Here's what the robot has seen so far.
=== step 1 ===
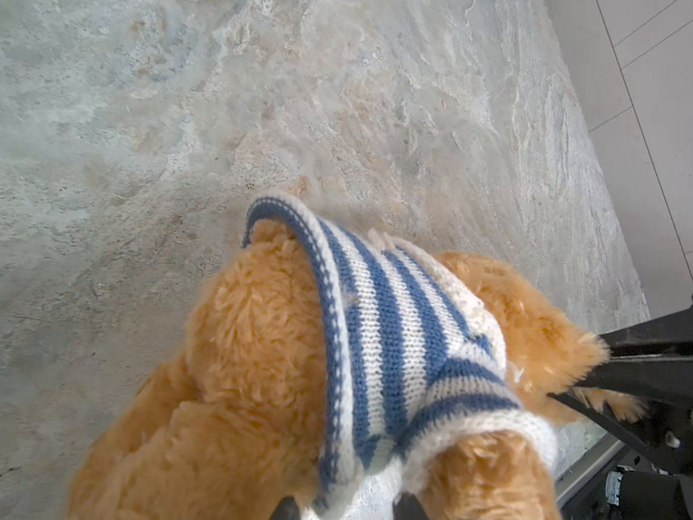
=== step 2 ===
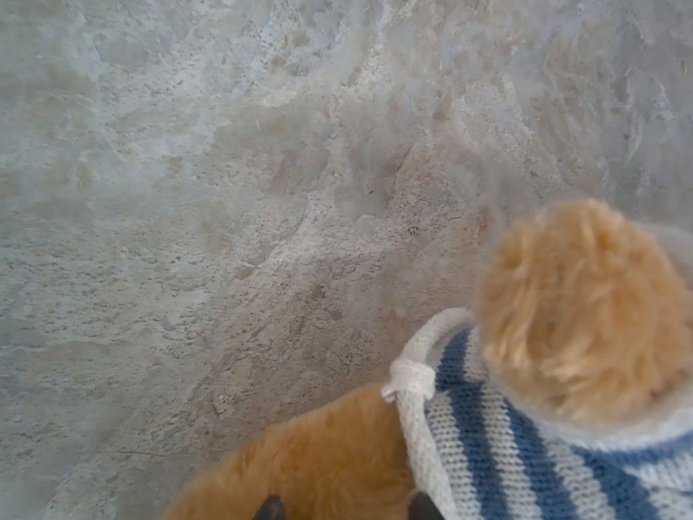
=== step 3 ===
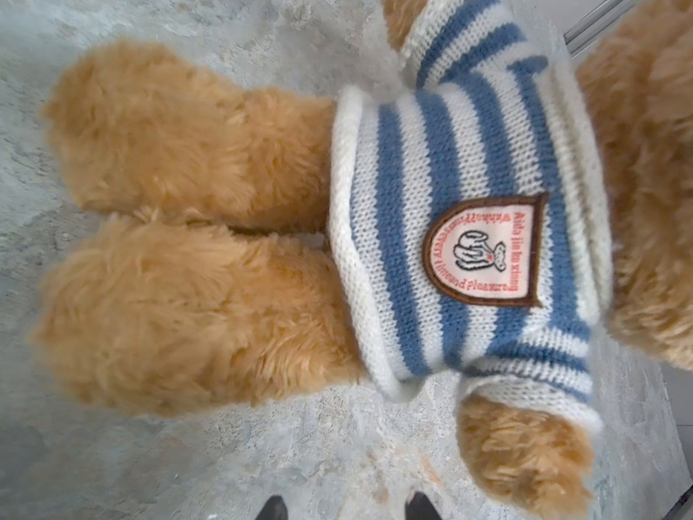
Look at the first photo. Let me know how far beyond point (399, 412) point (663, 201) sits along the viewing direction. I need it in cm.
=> 46.0
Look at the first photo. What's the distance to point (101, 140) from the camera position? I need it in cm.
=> 24.0
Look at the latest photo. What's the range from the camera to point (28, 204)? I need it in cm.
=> 14.7
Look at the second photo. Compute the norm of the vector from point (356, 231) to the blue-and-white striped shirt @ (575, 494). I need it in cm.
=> 12.8
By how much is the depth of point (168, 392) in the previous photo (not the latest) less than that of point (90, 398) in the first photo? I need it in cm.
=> 5.2
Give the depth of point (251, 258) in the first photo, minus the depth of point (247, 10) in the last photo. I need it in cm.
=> -11.5
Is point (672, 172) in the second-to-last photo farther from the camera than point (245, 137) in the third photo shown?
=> yep
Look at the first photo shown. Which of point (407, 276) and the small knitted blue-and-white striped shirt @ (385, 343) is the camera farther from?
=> point (407, 276)
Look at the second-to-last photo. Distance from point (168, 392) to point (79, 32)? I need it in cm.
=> 13.8
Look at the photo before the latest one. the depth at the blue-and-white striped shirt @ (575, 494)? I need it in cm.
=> 9.3
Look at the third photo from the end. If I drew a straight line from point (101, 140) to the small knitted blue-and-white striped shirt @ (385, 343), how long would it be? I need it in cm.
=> 22.7
